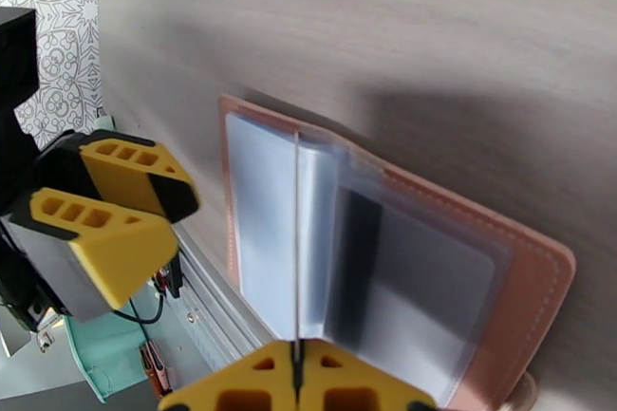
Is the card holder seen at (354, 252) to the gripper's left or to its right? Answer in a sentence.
Relative to my fingers, the card holder seen at (354, 252) is on my right.
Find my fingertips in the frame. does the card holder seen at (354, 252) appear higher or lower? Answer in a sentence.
The card holder seen at (354, 252) is higher in the frame.
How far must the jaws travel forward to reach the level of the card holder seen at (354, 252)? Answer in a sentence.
The forward distance from the fingertips along the tool axis to the card holder seen at (354, 252) is 37 mm.
